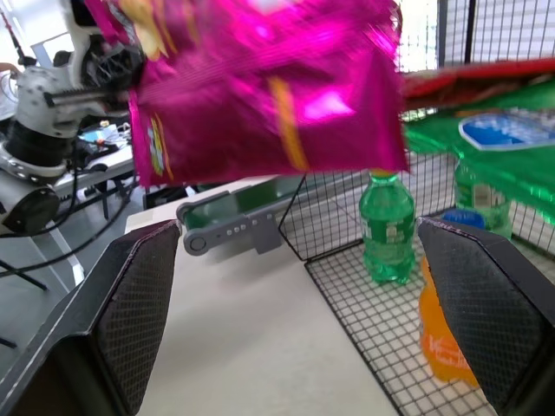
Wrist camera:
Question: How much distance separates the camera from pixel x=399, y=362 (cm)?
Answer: 32.0

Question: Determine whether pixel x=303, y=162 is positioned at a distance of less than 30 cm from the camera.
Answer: Yes.

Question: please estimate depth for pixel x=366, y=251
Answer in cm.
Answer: 41.3

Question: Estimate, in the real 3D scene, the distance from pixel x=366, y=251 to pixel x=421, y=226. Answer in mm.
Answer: 323

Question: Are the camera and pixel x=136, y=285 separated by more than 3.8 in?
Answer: No.

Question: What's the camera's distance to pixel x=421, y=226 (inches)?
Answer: 4.0

